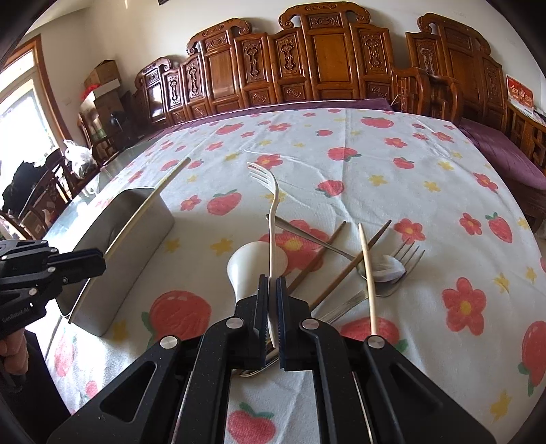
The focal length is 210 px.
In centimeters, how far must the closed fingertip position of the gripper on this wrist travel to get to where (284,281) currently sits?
1.8

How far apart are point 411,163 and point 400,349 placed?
10.58 inches

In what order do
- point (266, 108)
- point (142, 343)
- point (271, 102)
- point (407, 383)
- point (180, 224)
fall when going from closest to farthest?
point (407, 383), point (142, 343), point (180, 224), point (266, 108), point (271, 102)

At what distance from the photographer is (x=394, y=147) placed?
0.978 feet

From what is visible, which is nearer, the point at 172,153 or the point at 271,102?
the point at 172,153

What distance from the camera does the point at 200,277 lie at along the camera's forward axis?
200mm

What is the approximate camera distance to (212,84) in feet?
3.74

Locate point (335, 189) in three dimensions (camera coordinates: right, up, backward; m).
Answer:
(0.079, 0.051, -0.249)

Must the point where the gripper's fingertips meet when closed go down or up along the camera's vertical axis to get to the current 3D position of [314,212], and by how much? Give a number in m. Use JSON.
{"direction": "up", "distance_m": 0.056}

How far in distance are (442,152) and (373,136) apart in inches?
5.62

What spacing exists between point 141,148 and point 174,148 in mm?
335

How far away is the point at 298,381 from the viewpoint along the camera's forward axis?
0.390ft

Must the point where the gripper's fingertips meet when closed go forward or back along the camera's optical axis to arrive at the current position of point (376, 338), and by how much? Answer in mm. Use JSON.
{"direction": "back", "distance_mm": 63}

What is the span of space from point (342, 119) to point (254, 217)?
1.147ft

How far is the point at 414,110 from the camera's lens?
514mm

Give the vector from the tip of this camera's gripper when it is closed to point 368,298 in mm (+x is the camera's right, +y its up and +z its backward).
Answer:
(76, -18, -20)

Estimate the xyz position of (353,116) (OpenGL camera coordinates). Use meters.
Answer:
(0.197, 0.273, -0.425)

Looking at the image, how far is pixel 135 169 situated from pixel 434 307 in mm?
719

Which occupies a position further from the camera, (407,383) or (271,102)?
(271,102)

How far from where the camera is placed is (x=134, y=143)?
1383mm

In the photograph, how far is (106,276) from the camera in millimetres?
173

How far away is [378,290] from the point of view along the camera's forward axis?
0.495 feet

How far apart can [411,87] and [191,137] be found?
789mm

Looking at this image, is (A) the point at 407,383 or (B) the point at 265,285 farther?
(B) the point at 265,285

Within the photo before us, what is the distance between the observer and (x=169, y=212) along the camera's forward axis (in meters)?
0.26

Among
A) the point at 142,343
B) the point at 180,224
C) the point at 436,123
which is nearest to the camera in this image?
the point at 142,343

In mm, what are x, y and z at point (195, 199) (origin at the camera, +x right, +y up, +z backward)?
(-116, 47, -303)
